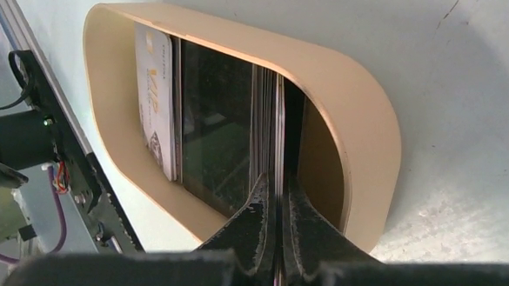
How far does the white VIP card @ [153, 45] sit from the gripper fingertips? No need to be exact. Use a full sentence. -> Right now, the white VIP card @ [153, 45] is 10cm from the gripper tips.
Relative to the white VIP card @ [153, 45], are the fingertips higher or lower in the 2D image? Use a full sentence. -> The fingertips are lower in the 2D image.
